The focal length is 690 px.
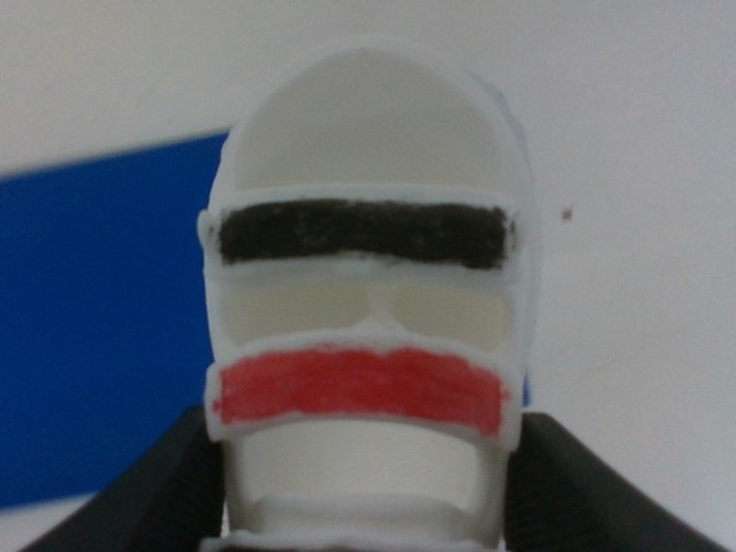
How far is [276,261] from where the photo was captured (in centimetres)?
9.5

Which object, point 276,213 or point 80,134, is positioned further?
point 80,134

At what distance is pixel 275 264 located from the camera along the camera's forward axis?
0.095 metres

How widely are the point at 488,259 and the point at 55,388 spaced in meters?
0.141

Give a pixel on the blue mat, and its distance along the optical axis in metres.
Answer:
(20, 338), 0.185 metres

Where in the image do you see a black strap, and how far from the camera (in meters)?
(361, 232), 0.093 meters

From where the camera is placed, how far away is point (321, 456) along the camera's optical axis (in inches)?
3.49

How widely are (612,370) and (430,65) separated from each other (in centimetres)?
10.0

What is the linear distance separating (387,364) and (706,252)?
147 mm

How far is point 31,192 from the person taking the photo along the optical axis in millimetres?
184

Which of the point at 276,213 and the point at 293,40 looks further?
the point at 293,40

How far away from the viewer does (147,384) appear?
18.9 centimetres

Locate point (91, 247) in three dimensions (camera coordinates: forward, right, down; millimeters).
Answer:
(186, -76, -8)

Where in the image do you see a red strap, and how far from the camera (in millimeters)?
(361,388), 89 millimeters

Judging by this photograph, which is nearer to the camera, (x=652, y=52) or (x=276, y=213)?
(x=276, y=213)

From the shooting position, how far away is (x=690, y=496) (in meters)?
0.208

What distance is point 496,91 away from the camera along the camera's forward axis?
19.5cm

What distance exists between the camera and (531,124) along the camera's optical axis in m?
0.196

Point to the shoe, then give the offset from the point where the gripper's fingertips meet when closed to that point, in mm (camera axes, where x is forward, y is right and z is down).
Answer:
[362,331], offset (-28, 1, -25)

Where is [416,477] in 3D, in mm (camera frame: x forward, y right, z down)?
(89, 6, 26)

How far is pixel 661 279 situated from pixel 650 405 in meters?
0.036
